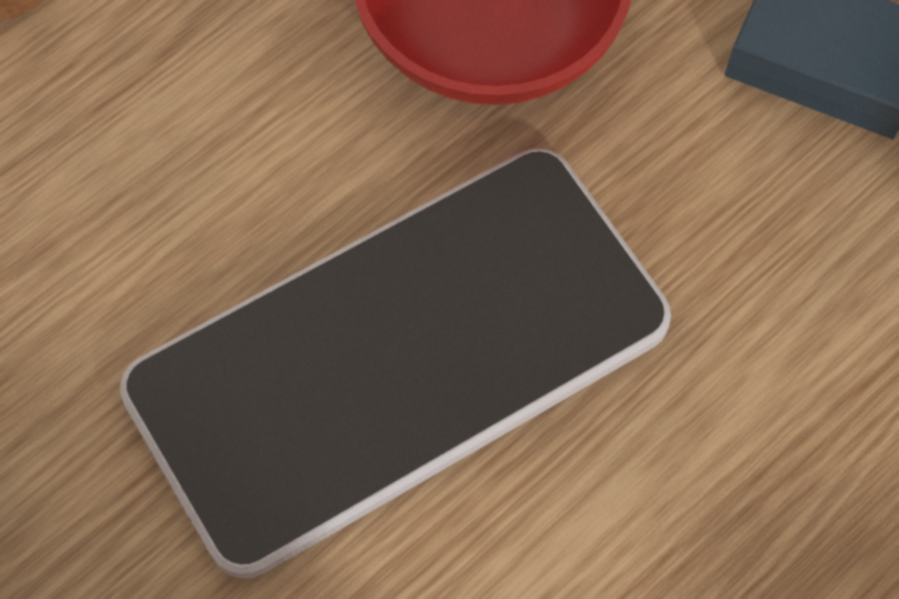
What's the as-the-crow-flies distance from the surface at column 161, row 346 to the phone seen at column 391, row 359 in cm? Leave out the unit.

6.5

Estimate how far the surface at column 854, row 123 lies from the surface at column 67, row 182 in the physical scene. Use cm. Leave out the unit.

23.9

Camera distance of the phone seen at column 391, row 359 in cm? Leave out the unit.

50.0

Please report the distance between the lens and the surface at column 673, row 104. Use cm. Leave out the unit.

54.5

